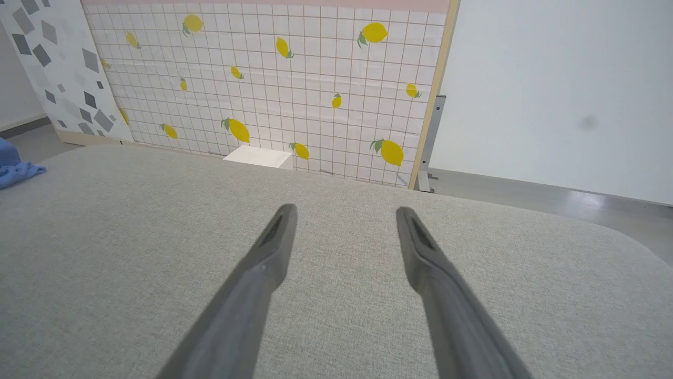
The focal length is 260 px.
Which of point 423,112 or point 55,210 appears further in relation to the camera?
point 423,112

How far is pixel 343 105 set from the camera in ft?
2.852

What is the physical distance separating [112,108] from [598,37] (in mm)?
1827

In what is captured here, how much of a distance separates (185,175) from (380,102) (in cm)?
61.7

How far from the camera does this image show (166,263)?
269mm

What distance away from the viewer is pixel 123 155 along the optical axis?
50.1 cm

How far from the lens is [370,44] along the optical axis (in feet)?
2.476

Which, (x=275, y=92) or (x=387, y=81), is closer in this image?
(x=387, y=81)

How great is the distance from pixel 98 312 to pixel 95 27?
123.2 centimetres

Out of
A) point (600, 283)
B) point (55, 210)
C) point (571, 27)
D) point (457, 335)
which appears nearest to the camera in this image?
point (457, 335)

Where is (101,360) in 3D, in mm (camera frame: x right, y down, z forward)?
(-183, 134, 193)

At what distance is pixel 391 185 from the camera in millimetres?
972

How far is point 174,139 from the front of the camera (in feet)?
3.726

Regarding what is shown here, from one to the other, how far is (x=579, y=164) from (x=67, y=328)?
137.2 cm

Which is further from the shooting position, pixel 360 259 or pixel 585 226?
pixel 585 226

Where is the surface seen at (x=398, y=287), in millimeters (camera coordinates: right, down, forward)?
(63, 98, 260)

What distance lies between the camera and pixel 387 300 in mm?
247

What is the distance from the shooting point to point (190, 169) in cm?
45.4

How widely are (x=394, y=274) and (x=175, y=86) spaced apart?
110.2 centimetres

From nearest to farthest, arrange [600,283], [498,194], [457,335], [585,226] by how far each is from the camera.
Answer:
1. [457,335]
2. [600,283]
3. [585,226]
4. [498,194]

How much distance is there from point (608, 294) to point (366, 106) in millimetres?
724

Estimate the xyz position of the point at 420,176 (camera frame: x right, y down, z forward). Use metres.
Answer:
(0.343, -0.051, 1.053)

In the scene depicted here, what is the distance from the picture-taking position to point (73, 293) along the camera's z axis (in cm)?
23.5
